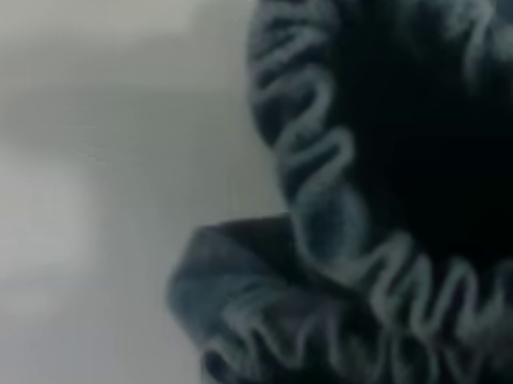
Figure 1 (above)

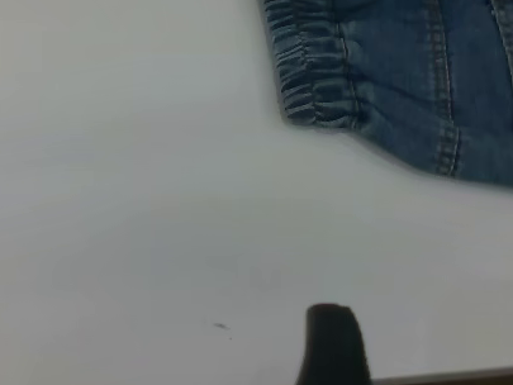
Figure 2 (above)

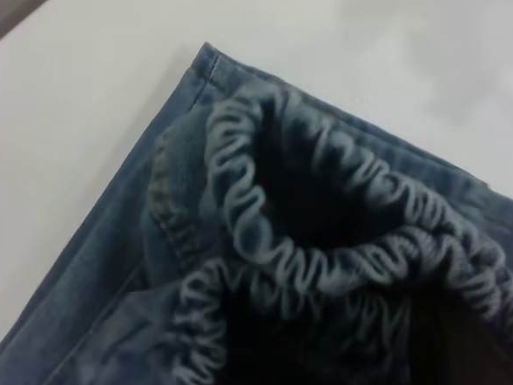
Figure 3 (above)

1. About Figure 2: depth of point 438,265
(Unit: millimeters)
448
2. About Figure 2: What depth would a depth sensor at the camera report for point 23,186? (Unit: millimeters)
463
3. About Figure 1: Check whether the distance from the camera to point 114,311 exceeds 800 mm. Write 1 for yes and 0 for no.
0
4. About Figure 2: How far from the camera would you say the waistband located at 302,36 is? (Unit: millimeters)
484
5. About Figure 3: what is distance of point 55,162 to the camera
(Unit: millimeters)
354
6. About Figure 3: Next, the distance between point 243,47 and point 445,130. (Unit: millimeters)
152
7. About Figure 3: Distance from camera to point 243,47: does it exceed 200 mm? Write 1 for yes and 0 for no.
1
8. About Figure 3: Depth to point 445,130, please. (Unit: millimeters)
362
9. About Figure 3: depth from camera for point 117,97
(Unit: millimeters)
376
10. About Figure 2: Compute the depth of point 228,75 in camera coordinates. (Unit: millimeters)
483
